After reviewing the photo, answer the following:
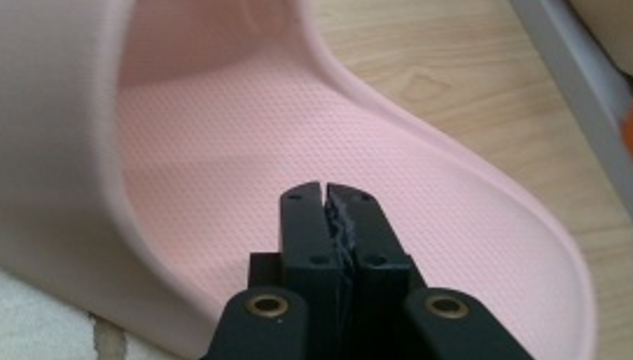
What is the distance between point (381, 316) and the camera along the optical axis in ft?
0.272

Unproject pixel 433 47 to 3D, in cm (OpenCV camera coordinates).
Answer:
(4.5, -5.1, 20.8)

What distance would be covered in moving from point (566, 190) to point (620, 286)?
0.127ft

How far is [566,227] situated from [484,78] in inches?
2.56

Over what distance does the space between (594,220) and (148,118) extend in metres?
0.164

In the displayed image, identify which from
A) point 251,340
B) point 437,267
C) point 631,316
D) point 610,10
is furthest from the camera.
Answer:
point 610,10

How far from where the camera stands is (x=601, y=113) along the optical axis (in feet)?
0.672

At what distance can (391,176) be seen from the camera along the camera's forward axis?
0.166 meters

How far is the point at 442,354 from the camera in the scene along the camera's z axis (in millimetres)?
64

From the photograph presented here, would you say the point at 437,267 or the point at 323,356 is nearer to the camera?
the point at 323,356

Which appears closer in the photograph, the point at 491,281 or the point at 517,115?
the point at 491,281

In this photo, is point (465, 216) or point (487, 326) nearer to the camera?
point (487, 326)

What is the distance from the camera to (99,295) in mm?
126

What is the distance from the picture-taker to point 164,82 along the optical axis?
0.158 meters

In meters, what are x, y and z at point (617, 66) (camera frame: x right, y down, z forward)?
(0.118, -0.044, 0.214)

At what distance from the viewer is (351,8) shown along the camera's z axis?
20.4 cm

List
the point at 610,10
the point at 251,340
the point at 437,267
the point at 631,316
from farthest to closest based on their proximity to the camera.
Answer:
the point at 610,10
the point at 631,316
the point at 437,267
the point at 251,340

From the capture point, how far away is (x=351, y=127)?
0.170 m

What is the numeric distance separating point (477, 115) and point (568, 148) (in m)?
0.039

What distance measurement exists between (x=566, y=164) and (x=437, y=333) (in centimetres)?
15.8

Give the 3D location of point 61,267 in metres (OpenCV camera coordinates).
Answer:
(-0.065, 0.022, 0.123)

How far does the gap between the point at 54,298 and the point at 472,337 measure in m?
0.113

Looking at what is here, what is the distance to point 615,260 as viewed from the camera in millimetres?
192
